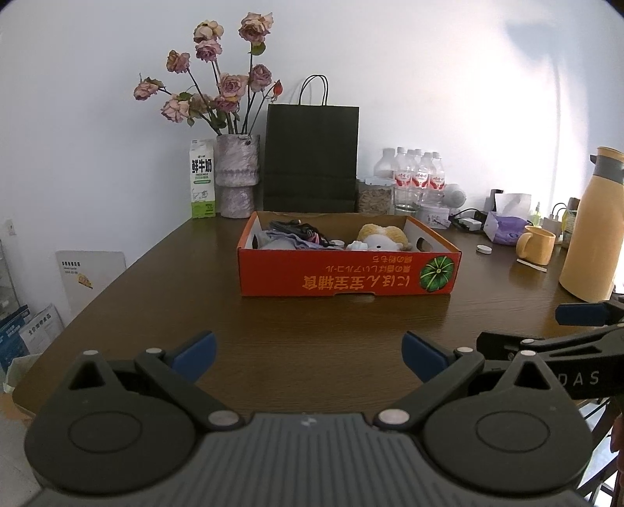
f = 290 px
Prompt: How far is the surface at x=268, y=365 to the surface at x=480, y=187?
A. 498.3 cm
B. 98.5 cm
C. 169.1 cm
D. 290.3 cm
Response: B

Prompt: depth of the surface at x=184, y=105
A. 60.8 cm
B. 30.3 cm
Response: A

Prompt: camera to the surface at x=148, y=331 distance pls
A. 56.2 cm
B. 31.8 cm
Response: B

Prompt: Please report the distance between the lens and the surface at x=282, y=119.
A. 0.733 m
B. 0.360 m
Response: A

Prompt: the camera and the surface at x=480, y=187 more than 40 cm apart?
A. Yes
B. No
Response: A

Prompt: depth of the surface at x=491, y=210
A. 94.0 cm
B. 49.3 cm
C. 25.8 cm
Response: A

